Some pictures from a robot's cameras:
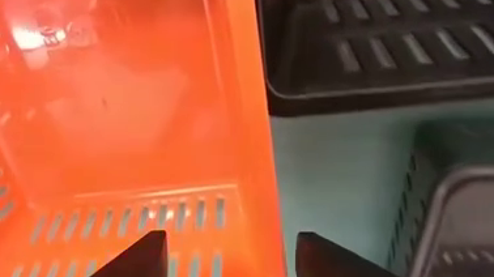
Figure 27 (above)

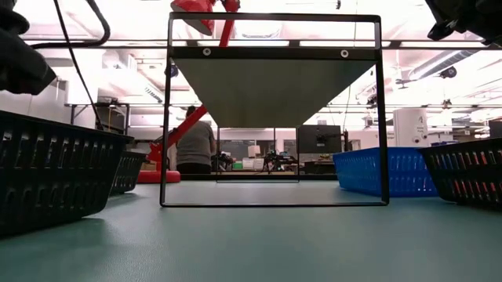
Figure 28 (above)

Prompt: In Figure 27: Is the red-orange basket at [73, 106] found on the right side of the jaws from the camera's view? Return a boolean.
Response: false

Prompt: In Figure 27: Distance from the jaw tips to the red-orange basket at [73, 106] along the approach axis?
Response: 0.052 metres in the pointing direction.

